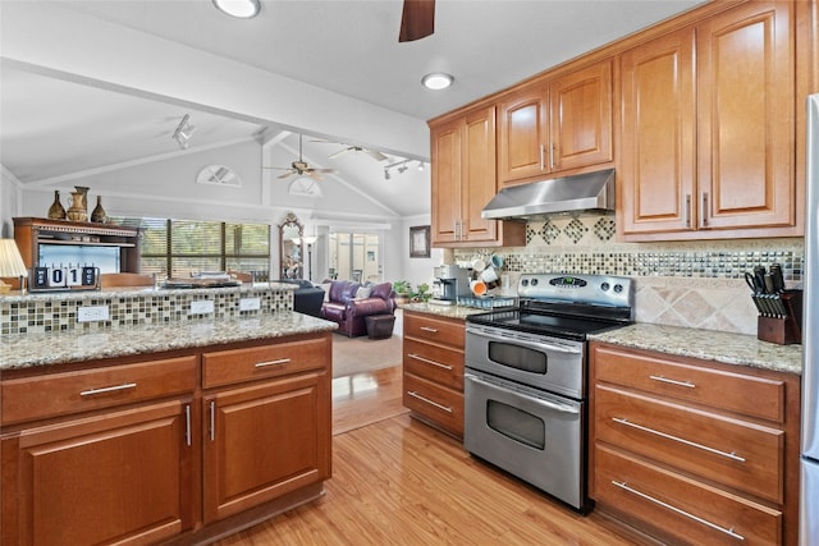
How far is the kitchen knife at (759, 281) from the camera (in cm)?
172.7
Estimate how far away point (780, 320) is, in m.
1.671
